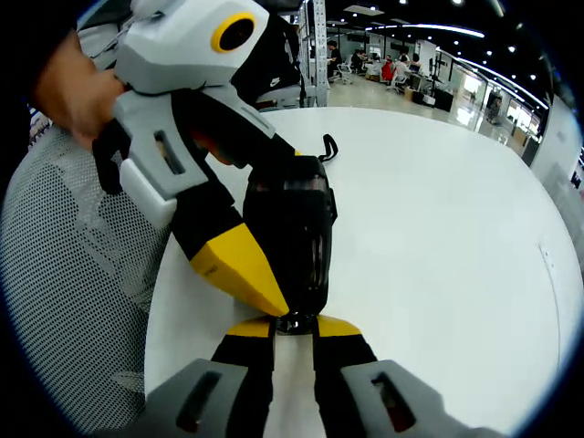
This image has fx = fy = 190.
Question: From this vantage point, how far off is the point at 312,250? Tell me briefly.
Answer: Maybe 0.092 meters.

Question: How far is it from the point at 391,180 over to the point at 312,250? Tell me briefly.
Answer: My estimate is 0.177 meters.

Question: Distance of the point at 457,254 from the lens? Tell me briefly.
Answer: 0.143 meters.

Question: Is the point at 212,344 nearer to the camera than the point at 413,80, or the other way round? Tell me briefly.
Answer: The point at 212,344 is nearer the lens.

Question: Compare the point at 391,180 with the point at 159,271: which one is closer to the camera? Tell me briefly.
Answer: The point at 159,271 is closest.

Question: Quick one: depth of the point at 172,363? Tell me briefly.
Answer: It's roughly 0.100 meters from the lens.

